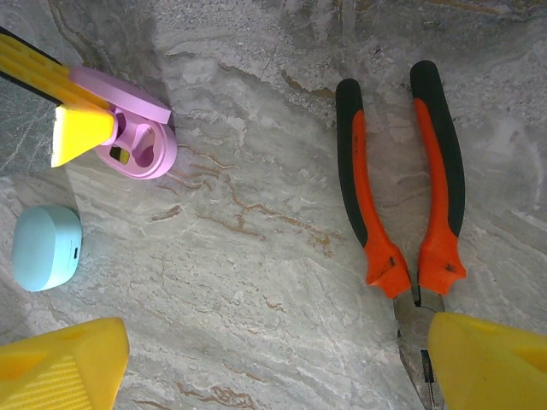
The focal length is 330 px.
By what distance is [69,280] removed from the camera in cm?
24.6

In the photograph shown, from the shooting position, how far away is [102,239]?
0.770 ft

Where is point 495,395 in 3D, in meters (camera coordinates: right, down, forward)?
(0.045, 0.039, 0.068)

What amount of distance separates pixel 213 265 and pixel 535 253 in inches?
6.61

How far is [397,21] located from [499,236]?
0.385 feet

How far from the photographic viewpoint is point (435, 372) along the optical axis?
0.092m

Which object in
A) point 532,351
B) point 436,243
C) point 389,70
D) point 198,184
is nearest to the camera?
point 532,351

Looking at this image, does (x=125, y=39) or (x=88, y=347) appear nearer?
(x=88, y=347)

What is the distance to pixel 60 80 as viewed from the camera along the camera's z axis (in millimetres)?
178

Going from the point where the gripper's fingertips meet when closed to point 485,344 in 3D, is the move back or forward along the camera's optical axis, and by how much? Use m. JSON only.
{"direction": "back", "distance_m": 0.022}

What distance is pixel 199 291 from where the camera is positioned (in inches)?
8.28

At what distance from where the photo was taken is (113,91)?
0.545ft

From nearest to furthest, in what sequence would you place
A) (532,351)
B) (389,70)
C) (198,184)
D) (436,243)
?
(532,351) → (436,243) → (389,70) → (198,184)

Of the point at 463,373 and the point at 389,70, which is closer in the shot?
the point at 463,373

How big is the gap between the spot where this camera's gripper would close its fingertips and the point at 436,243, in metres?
0.092

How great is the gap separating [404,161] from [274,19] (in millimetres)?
108

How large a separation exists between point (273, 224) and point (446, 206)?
0.090 m

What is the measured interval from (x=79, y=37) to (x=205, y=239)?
0.568 ft

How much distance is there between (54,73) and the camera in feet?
0.589

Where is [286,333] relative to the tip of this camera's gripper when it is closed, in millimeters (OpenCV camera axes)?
(6, 39, 99)

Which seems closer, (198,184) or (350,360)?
(350,360)

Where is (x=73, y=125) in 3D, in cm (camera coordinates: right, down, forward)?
(-10.0, -4.0, 16.5)

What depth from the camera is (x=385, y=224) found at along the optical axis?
173mm

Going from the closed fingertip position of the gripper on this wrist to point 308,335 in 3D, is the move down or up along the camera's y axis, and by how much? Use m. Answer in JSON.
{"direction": "down", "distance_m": 0.038}

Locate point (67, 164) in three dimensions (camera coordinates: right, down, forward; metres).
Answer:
(-0.152, -0.030, 0.243)

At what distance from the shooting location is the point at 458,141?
0.161 meters

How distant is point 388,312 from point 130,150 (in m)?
0.175
